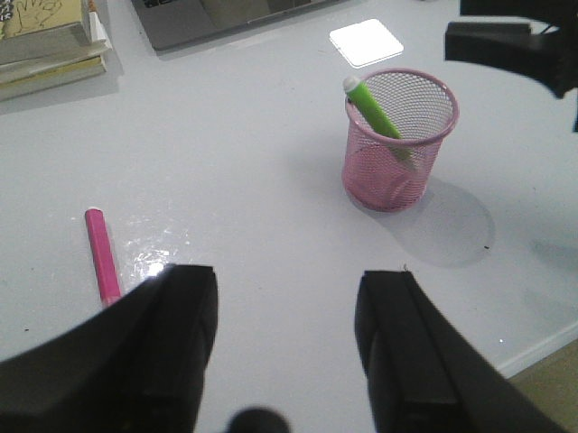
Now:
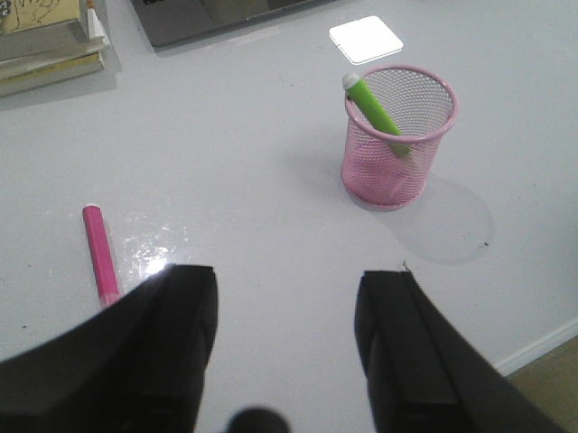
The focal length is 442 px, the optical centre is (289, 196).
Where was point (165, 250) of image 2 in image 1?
[167, 253]
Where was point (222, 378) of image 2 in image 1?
[223, 381]
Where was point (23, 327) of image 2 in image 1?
[25, 329]
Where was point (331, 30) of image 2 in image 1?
[332, 33]
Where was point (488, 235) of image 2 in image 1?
[488, 239]
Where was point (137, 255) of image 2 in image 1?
[139, 258]
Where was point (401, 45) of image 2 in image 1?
[401, 48]
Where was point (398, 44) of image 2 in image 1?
[399, 47]
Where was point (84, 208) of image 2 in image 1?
[86, 212]
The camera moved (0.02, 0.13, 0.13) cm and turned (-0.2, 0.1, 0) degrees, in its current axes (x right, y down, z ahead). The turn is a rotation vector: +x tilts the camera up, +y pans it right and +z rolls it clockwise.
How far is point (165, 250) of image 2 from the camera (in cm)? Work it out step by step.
In image 1: (167, 253)
Lens distortion: small
Without the rotation = (167, 253) rotated by (0.2, -0.1, 0) degrees = (166, 251)
Parallax in x = 166 − 165 = 1 px, too small to triangulate
Depth ≈ 39.2 cm
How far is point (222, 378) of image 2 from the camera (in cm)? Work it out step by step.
In image 1: (223, 381)
Lens distortion: small
Without the rotation = (223, 381) rotated by (0.2, -0.1, 0) degrees = (222, 379)
Parallax in y = 379 − 378 = 1 px, too small to triangulate
Depth ≈ 32.9 cm
